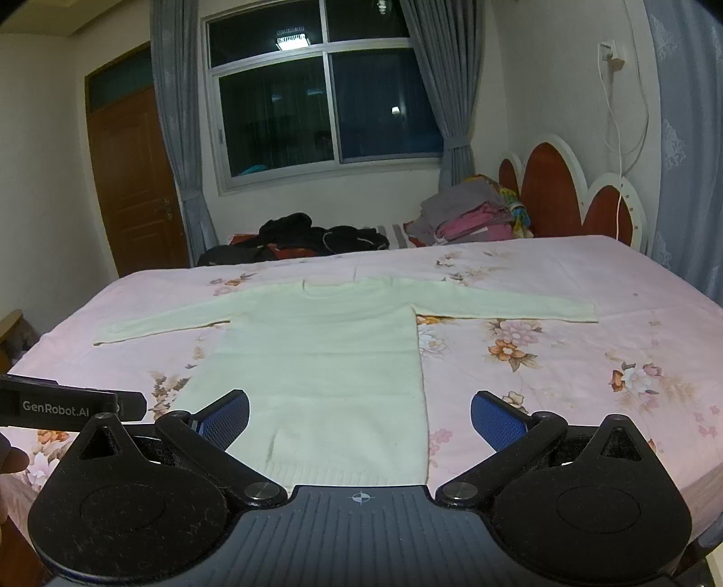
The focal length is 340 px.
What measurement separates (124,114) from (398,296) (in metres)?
2.79

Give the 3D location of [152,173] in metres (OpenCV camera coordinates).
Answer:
(-1.651, -1.093, 2.124)

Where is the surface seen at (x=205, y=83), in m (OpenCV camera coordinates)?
(-1.155, -1.693, 1.877)

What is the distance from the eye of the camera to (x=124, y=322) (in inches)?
28.27

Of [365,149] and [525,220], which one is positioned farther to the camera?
[365,149]

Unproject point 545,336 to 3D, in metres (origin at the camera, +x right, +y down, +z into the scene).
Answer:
(0.327, 0.043, 0.534)

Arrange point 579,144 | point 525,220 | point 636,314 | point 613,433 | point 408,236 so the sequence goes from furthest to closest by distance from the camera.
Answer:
point 408,236 → point 525,220 → point 579,144 → point 636,314 → point 613,433

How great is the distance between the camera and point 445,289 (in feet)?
2.41

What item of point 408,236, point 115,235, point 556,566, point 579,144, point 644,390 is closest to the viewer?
point 556,566

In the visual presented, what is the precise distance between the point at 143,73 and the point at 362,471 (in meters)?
3.02

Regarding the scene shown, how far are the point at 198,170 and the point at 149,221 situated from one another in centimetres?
65.0

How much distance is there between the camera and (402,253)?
37.67 inches

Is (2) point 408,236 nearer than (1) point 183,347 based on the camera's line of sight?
No

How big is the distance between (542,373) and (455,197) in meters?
1.67

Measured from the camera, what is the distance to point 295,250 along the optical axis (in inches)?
67.69

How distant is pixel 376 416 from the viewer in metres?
0.42

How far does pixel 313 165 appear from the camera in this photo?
2.23m

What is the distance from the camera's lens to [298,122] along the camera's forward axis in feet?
6.93

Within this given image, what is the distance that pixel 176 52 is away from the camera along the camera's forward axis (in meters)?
1.59

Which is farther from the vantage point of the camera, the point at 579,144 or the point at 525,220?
the point at 525,220

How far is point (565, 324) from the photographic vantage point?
556 mm

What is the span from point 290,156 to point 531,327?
2.19 metres

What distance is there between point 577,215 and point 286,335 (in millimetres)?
1411
